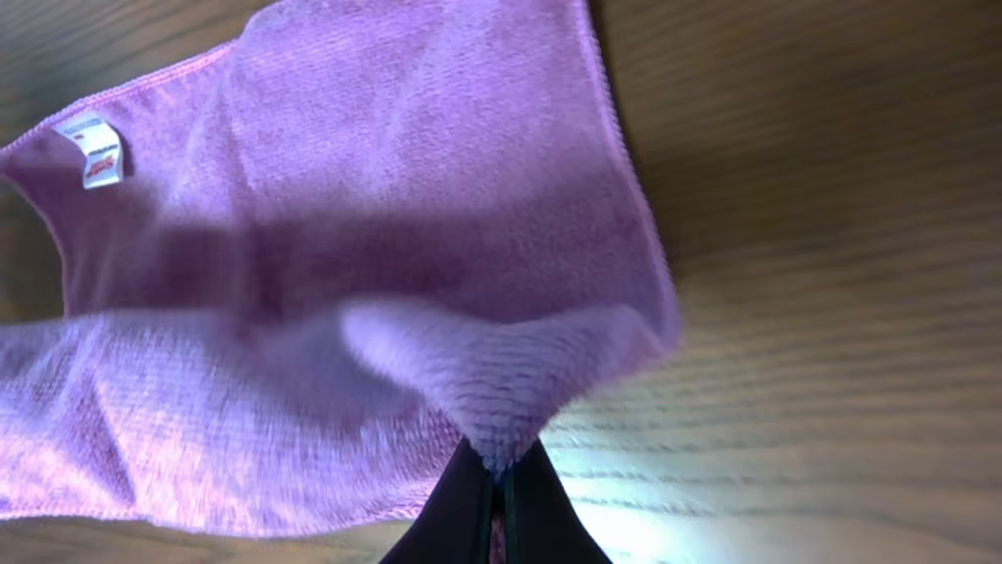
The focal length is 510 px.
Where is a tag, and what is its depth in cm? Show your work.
Location: (85, 127)
Edges: (78, 116), (111, 184)
Span in pixels = √((111 - 78)² + (184 - 116)²) = 76 px
Actual span ≈ 3.5 cm
Depth = focal length × actual span / span in pixels = 510 × 3.5 / 76 = 23.5 cm
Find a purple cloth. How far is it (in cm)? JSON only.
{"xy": [367, 273], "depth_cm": 19.5}
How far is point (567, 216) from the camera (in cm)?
17.0
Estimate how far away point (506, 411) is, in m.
0.086
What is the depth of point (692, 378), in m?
0.155
